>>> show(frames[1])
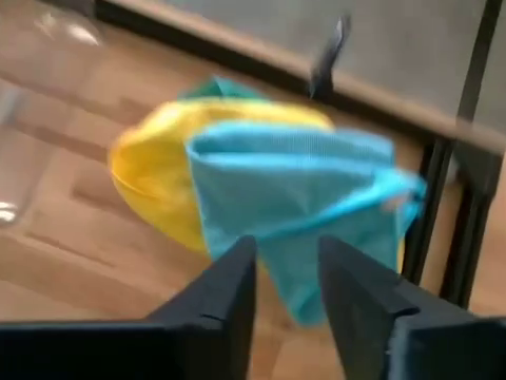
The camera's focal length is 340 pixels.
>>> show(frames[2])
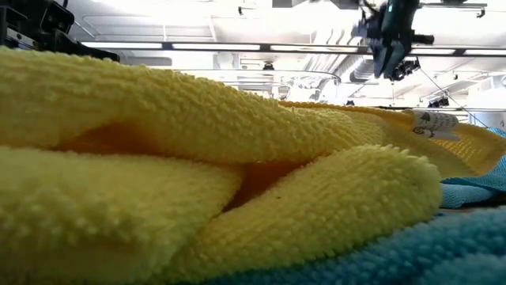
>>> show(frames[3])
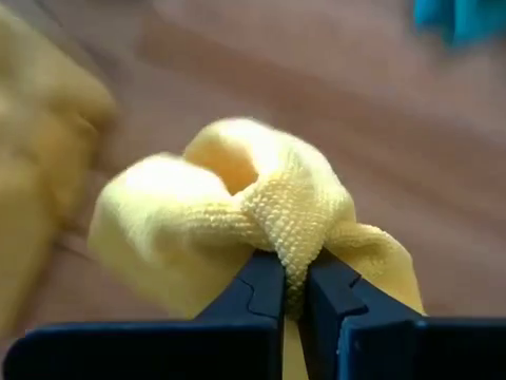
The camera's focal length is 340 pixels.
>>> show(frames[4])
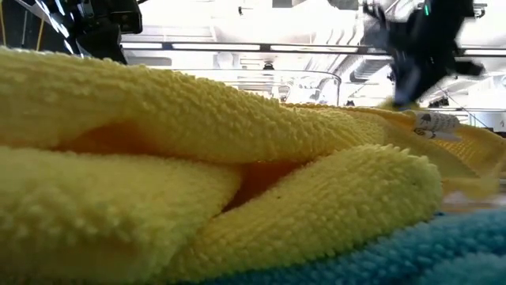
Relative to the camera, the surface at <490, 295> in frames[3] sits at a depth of 20.7 centimeters.
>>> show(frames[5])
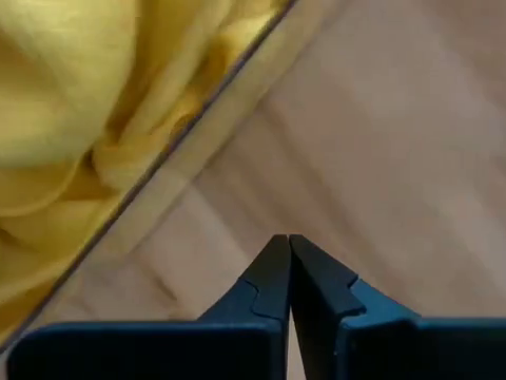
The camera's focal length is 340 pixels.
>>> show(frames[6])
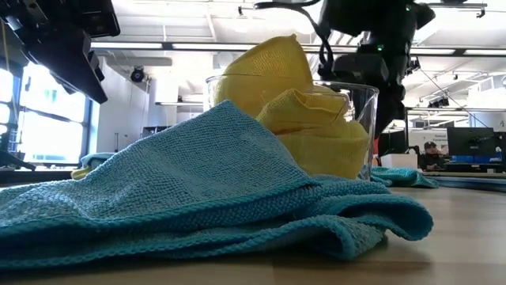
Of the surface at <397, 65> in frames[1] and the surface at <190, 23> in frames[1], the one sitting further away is the surface at <397, 65> in frames[1].
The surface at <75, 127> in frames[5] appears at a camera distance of 13.5 centimeters.
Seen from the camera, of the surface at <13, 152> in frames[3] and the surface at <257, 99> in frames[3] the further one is the surface at <257, 99> in frames[3].
